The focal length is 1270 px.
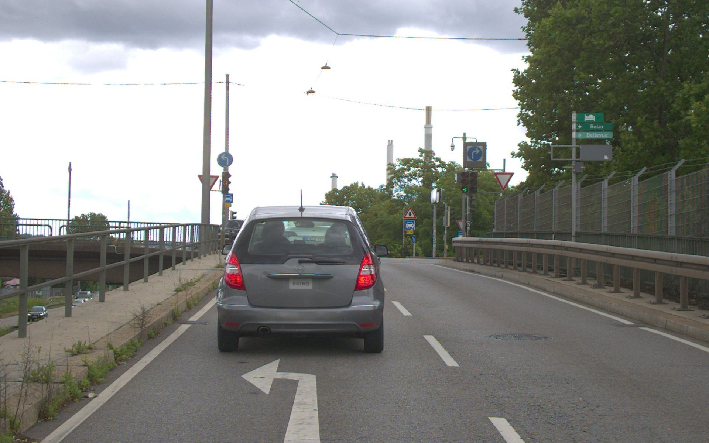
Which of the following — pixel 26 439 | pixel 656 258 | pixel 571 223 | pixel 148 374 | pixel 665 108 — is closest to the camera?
pixel 26 439

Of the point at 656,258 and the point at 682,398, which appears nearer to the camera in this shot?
the point at 682,398

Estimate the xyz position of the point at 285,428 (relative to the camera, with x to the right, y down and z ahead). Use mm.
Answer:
(-459, 1452, 8743)

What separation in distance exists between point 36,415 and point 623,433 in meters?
4.07

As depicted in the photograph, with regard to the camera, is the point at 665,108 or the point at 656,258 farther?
the point at 665,108

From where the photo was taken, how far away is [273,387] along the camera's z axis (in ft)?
35.4

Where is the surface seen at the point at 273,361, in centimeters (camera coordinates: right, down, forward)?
(-78, 143, 1263)

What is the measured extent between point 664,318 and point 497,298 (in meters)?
5.57

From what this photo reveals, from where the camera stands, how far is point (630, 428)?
899cm

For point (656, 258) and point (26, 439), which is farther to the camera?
point (656, 258)

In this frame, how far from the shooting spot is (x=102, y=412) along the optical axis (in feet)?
30.8

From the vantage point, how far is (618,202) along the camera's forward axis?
87.4 ft

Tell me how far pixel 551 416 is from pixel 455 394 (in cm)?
115

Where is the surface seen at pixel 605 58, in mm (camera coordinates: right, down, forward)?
(6258, -3897, 31304)

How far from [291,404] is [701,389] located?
12.4 ft

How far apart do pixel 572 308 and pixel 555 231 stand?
11.3 meters

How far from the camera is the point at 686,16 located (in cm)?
3176

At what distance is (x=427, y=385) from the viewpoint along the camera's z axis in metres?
11.0

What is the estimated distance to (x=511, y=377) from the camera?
38.8 feet

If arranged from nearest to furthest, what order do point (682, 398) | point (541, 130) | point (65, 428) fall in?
1. point (65, 428)
2. point (682, 398)
3. point (541, 130)

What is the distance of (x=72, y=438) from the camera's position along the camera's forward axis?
8.36 metres

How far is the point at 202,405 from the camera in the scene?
32.0 feet

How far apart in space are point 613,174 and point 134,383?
2265 centimetres
